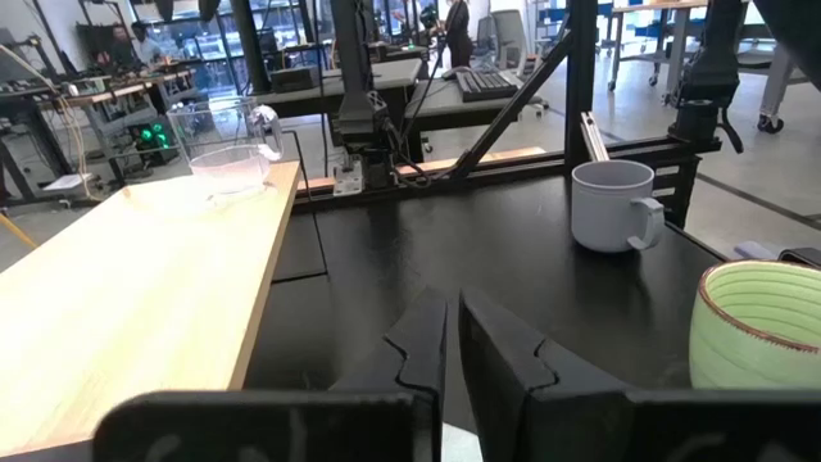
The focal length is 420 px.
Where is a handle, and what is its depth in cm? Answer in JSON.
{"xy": [643, 243], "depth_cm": 44.7}
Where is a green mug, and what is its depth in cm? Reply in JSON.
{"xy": [757, 309], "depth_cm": 27.5}
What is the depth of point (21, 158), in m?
3.62
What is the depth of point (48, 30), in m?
3.71
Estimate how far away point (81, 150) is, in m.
3.82
